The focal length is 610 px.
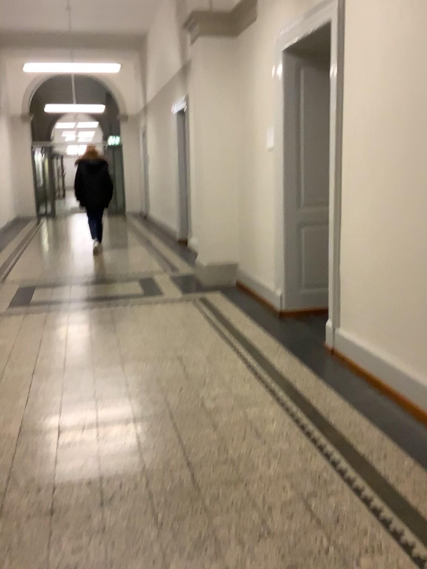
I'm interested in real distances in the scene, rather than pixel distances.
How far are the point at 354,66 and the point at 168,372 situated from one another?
229 centimetres

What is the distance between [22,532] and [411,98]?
2.73 meters

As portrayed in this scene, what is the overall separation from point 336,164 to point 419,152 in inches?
34.1

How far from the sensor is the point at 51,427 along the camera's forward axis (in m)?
3.32

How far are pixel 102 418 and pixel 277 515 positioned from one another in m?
1.31

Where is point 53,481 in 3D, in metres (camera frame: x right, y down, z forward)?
(-0.70, 0.86, 2.73)

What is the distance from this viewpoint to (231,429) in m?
3.17

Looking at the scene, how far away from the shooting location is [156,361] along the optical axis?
13.8 feet

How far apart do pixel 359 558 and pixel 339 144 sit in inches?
102

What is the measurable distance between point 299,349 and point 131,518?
2.23m

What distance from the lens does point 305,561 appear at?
83.2 inches

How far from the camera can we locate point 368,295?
3.82 meters

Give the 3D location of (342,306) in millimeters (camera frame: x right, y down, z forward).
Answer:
(877, 152, 4122)

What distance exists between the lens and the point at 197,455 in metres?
2.92

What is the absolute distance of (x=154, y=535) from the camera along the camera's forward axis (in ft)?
7.60

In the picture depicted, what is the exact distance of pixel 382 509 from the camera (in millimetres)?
2402

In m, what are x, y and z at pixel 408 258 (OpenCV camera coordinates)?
(1.06, -0.14, 3.28)

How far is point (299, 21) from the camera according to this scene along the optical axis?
4.50 meters
